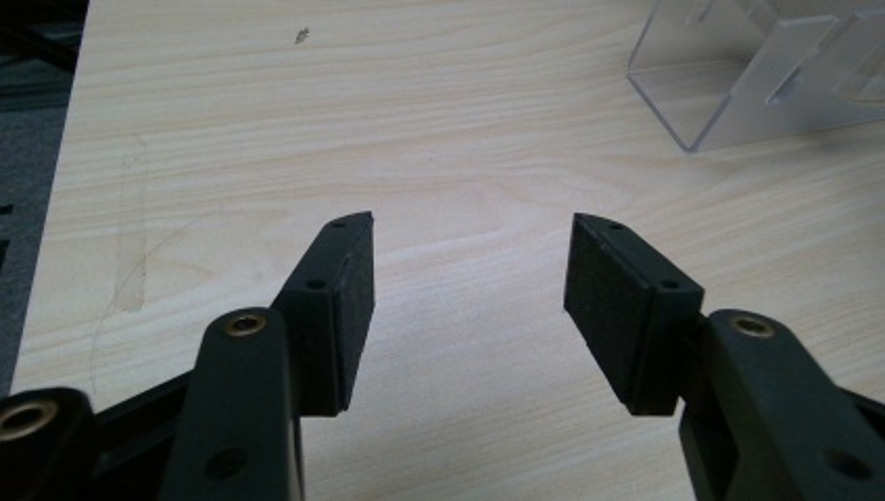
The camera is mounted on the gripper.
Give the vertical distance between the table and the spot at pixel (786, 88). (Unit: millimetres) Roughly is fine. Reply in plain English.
Relative to the table, the height of the spot at pixel (786, 88) is 37 mm.

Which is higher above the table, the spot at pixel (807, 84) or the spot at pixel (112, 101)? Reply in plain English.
Of the spot at pixel (807, 84) and the spot at pixel (112, 101), the spot at pixel (807, 84) is higher.

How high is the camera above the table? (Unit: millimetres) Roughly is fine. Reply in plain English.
The camera is 151 mm above the table.

